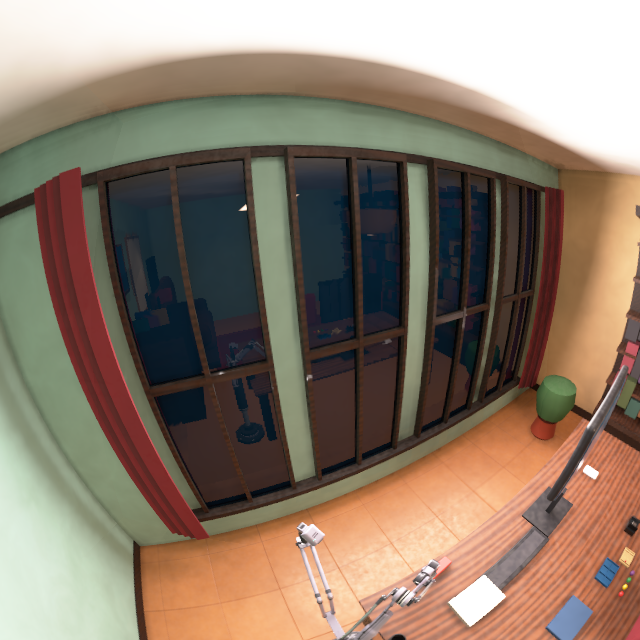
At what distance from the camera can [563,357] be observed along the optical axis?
3028 millimetres

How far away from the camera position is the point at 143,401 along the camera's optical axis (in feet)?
4.84

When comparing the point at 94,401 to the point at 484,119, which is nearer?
the point at 94,401

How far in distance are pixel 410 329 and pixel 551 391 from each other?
2.02m

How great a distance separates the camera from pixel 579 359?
9.125ft

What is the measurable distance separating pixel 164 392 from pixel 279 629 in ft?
6.28

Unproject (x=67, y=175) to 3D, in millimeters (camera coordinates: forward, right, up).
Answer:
(765, -1031, 590)

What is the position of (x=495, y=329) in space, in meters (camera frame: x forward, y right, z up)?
(2.489, 1.713, -0.093)

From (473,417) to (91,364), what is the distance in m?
3.64

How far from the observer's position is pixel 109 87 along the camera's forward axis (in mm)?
711

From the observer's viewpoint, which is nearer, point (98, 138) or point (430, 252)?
point (98, 138)

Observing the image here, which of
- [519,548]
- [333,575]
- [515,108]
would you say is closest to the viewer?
[519,548]

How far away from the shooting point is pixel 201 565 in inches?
67.09

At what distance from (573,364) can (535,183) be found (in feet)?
7.97

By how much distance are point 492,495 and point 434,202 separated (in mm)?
2707

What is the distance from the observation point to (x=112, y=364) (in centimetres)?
108.1

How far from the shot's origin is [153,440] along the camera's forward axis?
1.57 m

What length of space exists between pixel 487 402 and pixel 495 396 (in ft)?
0.57

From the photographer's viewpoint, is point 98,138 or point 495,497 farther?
point 495,497

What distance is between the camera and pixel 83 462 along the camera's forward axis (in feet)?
4.53

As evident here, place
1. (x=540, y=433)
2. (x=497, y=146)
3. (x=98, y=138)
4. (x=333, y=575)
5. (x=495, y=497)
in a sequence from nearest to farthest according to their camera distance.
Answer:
(x=98, y=138) < (x=333, y=575) < (x=497, y=146) < (x=495, y=497) < (x=540, y=433)

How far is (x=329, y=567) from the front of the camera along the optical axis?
5.734 ft

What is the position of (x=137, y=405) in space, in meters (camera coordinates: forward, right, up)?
(1.464, -1.099, -0.515)
